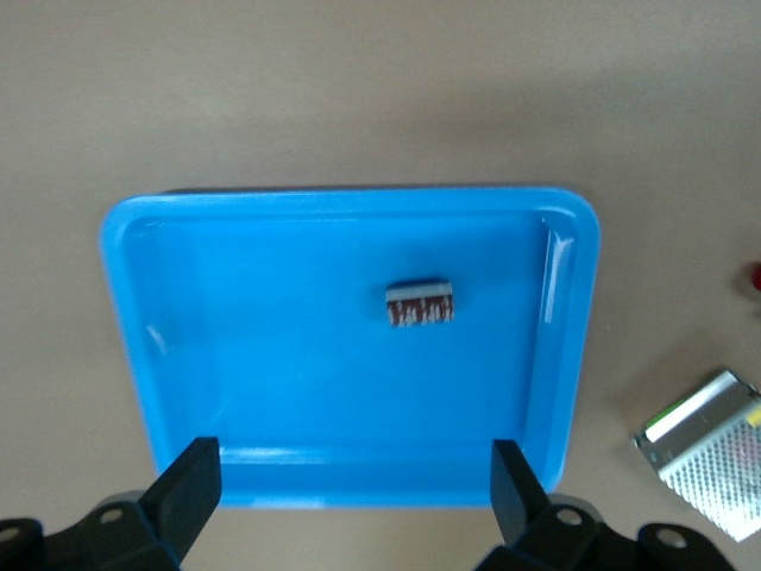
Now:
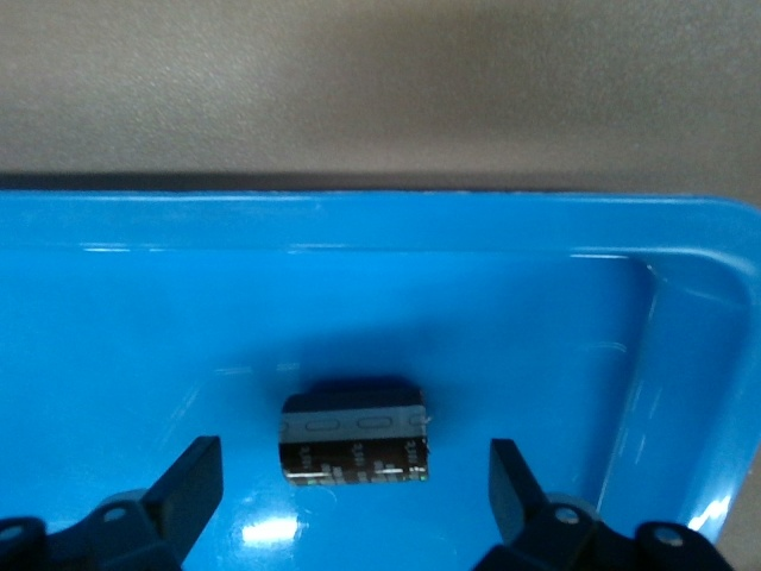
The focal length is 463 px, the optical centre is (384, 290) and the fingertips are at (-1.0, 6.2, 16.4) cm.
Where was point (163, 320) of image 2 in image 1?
[322, 251]
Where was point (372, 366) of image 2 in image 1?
[423, 271]
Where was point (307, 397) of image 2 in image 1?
[397, 283]
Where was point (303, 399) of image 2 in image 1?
[396, 283]
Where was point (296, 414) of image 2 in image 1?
[393, 289]
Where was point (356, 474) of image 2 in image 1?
[422, 314]
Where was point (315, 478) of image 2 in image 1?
[403, 318]
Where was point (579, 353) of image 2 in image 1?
[515, 262]
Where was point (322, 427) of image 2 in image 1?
[406, 293]
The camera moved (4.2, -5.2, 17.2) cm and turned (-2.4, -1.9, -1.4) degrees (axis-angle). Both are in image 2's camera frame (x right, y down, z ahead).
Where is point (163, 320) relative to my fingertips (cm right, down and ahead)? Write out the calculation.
In image 1: (322, 251)
Lens distortion: small
Without the rotation = (322, 251) rotated by (2.4, 1.9, 1.4) degrees = (339, 230)
Disparity in x = 339 - 163 = 176 px
Pixels from centre = 339 - 384 = -45 px
Depth = (focal length × move right - pixels from centre × move ahead) / disparity = (463 × 4.2 - (-45) × 17.2) / 176 = (1944.6 - (-774)) / 176 = 2718.6 / 176 = 15.4 cm
Right of the camera = (x - centre x) × depth / focal length = (163 - 384) × 15.4 / 463 = -7.4 cm
Down from the camera = (y - centre y) × depth / focal length = (320 - 290) × 15.4 / 463 = 1.0 cm
Offset = (right, down, depth) - fingertips = (-7.4, 1.0, 15.4) - (-1.0, 6.2, 16.4) = (-6.4, -5.2, -1.0) cm
Between the fingers? no
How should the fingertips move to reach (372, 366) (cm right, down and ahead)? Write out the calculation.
In image 1: (423, 271)
Lens distortion: small
Without the rotation = (423, 271) rotated by (2.4, 1.9, 1.4) degrees = (439, 253)
Disparity in y = 253 - 366 = -113 px
Pixels from centre = 253 - 290 = -37 px
Depth = (focal length × move down - pixels from centre × move ahead) / disparity = (463 × (-5.2) - (-37) × 17.2) / (-113) = (-2407.6 - (-636.4)) / (-113) = -1771.2 / (-113) = 15.7 cm
Right of the camera = (x - centre x) × depth / focal length = (372 - 384) × 15.7 / 463 = -0.4 cm
Down from the camera = (y - centre y) × depth / focal length = (366 - 290) × 15.7 / 463 = 2.6 cm
Offset = (right, down, depth) - fingertips = (-0.4, 2.6, 15.7) - (-1.0, 6.2, 16.4) = (0.6, -3.6, -0.7) cm
Between the fingers? no
